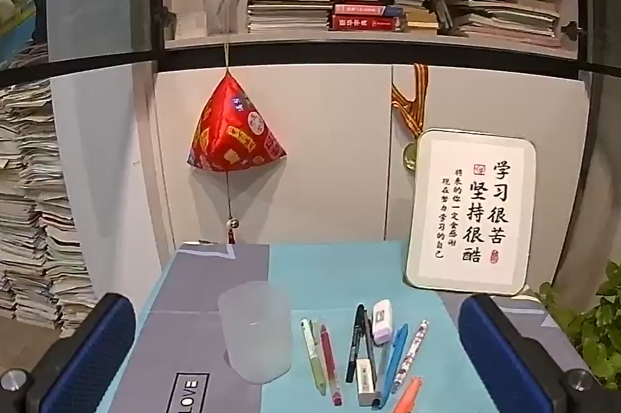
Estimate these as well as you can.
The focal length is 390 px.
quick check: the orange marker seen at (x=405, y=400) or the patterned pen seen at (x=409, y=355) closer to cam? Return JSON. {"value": "orange marker"}
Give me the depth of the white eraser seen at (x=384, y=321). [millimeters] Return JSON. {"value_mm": 461}
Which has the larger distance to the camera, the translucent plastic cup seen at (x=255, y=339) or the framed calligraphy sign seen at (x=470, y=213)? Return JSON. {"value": "framed calligraphy sign"}
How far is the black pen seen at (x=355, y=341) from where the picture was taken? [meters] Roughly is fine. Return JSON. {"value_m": 0.45}
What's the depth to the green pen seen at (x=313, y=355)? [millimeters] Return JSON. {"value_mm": 429}
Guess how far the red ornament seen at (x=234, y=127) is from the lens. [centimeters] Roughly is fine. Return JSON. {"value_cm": 71}
